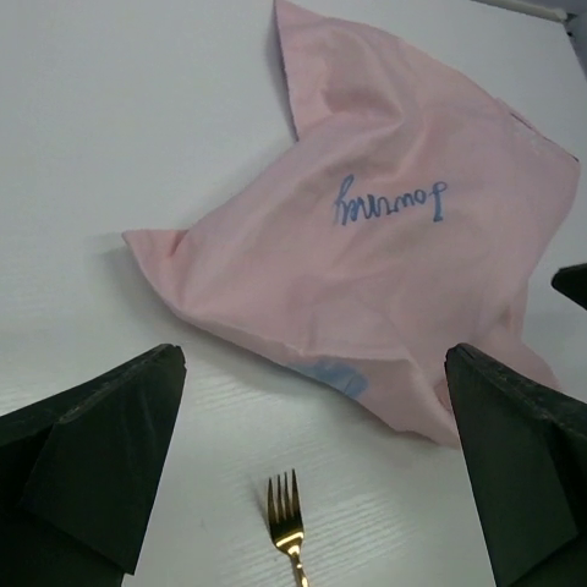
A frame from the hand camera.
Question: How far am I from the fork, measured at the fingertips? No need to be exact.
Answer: Close to 22 cm.

